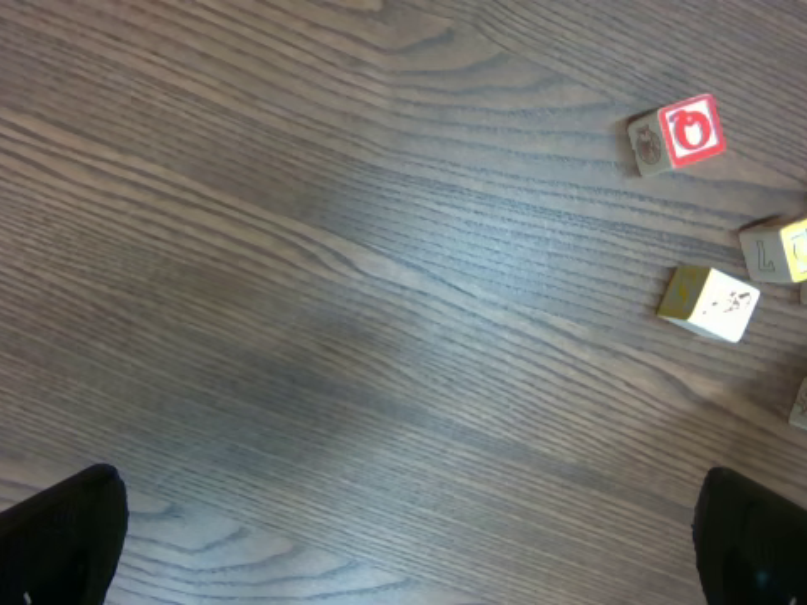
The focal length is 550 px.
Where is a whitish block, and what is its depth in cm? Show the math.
Location: (708, 301)
Endpoints: (696, 331), (722, 273)
Size in pixels = √((722 - 696)² + (331 - 273)²) = 64 px
Real size ≈ 3.2 cm
Depth = focal length · real size / size in pixels = 550 · 3.2 / 64 = 27.5 cm
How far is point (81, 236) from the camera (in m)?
0.27
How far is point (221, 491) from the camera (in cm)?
28.7
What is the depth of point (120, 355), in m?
0.28
